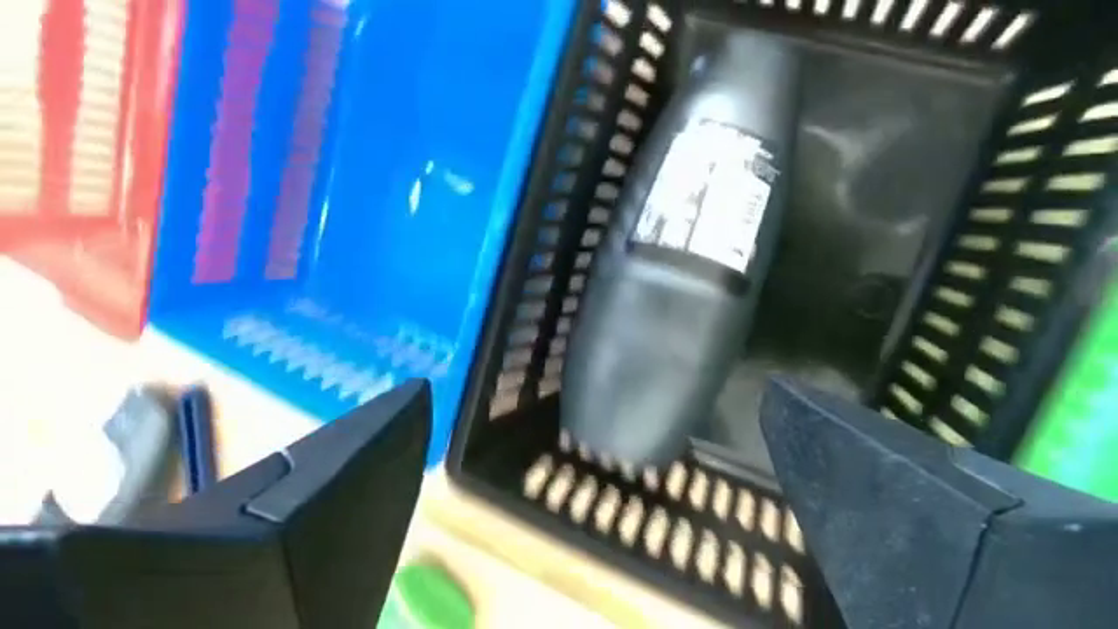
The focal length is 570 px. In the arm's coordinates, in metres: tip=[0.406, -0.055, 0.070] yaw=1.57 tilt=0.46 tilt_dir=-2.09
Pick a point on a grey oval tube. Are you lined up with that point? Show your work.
Grey oval tube: at (701, 262)
Going straight down, the gripper lands at: (654, 371)
Offset right in the image ≈ 0.010 m
Offset up in the image ≈ 0.027 m
Image right, in the arm's axes = (cos(yaw), sin(yaw)) = (cos(1.57), sin(1.57)) = (0.001, 1.000)
Image up, in the arm's axes = (-sin(yaw), cos(yaw)) = (-1.000, 0.001)
Move = offset right × image right + offset up × image up = 0.010 × (0.001, 1.000) + 0.027 × (-1.000, 0.001) = (-0.027, 0.010) m
Target = tip + move = (0.406, -0.055) + (-0.027, 0.010) = (0.379, -0.045) m
Distance to move = √((-0.027)² + 0.010²) = 0.029 m
Lined up (within 0.02 m)? 0.029 ≥ 0.02, so no
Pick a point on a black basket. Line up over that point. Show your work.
Black basket: at (945, 262)
Going straight down, the gripper lands at: (654, 371)
Offset right in the image ≈ 0.067 m
Offset up in the image ≈ 0.026 m
Image right, in the arm's axes = (cos(yaw), sin(yaw)) = (cos(1.57), sin(1.57)) = (0.001, 1.000)
Image up, in the arm's axes = (-sin(yaw), cos(yaw)) = (-1.000, 0.001)
Move = offset right × image right + offset up × image up = 0.067 × (0.001, 1.000) + 0.026 × (-1.000, 0.001) = (-0.026, 0.067) m
Target = tip + move = (0.406, -0.055) + (-0.026, 0.067) = (0.380, 0.012) m
Distance to move = √((-0.026)² + 0.067²) = 0.072 m
Lined up before the move (within 0.02 m)? 0.072 ≥ 0.02, so no
